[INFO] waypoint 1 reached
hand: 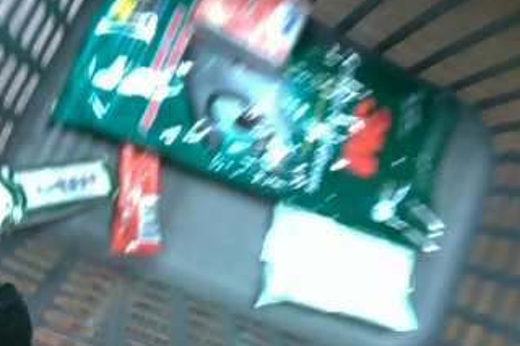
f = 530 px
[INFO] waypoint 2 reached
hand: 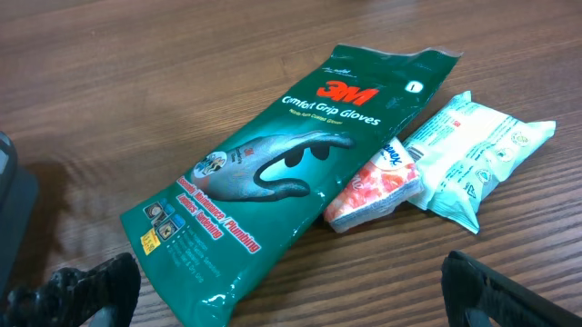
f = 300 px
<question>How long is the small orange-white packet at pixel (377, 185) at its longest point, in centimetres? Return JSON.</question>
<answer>{"result_cm": 7.1}</answer>
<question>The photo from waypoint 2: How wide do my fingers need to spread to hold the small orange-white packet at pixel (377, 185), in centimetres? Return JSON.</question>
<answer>{"result_cm": 3.8}</answer>
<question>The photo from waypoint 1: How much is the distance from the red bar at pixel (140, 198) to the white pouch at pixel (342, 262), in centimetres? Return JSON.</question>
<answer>{"result_cm": 15.9}</answer>
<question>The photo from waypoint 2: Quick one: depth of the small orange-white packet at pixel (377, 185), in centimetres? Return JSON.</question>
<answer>{"result_cm": 20.2}</answer>
